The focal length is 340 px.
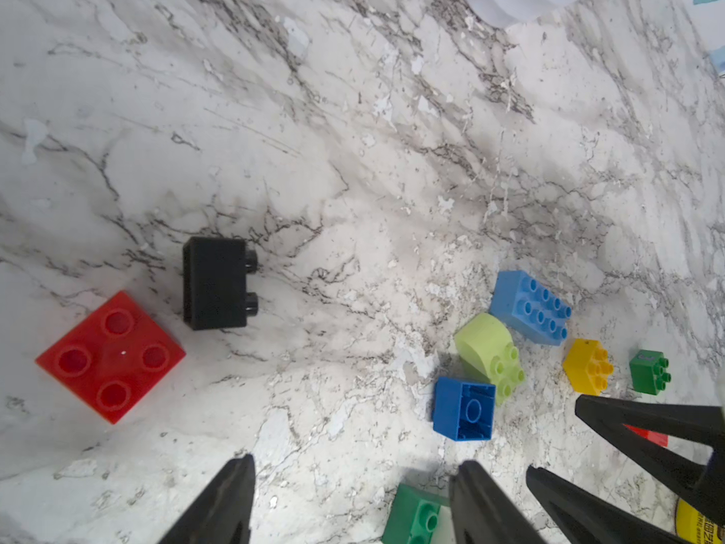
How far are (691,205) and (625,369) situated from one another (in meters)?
0.292

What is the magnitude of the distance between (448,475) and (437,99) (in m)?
0.235

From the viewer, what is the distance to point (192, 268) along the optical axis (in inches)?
4.80

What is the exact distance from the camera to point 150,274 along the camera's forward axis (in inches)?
5.53

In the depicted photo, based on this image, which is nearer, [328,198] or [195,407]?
[195,407]

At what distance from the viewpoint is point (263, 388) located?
163 millimetres

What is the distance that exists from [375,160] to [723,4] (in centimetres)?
63.3

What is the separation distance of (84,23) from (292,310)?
0.139m

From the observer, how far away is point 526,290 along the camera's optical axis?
0.244 meters

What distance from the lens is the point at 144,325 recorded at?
0.122 m

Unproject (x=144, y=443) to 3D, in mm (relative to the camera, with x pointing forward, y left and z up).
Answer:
(137, 91, -67)

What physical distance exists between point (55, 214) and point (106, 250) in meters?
0.020

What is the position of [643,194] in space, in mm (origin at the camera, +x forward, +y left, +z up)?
(411, -325, 84)

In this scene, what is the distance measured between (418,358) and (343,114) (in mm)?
144

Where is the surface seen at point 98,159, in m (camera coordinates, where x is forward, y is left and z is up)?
(0.132, 0.105, 0.042)

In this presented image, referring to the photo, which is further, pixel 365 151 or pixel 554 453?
pixel 554 453

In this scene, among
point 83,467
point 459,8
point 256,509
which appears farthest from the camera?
point 459,8

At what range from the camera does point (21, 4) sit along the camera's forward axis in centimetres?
12.2

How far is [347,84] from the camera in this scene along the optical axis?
0.196 m

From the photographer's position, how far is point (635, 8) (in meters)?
0.415

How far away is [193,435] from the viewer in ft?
0.480

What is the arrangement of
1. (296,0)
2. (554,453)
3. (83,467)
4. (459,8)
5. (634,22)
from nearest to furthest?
1. (83,467)
2. (296,0)
3. (459,8)
4. (554,453)
5. (634,22)

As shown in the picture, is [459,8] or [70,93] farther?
[459,8]
